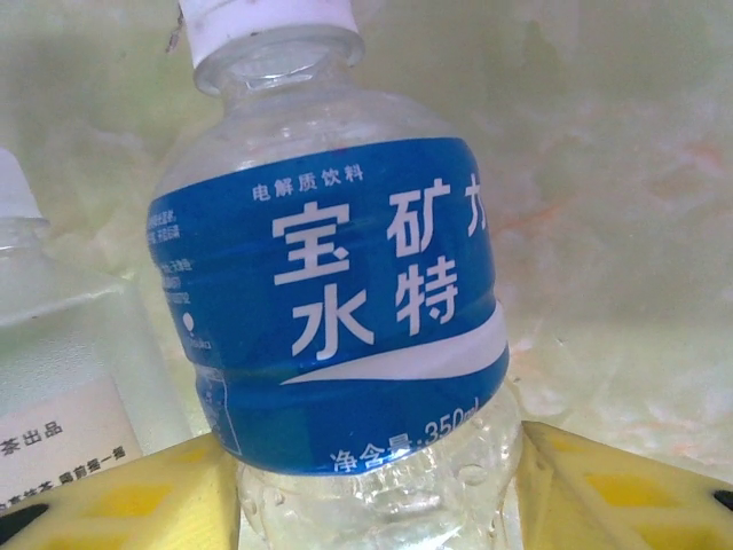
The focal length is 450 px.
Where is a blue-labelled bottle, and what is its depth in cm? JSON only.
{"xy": [318, 226], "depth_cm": 6.0}
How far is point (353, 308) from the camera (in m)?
0.06
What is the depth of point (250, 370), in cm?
6.5
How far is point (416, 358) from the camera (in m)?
0.07
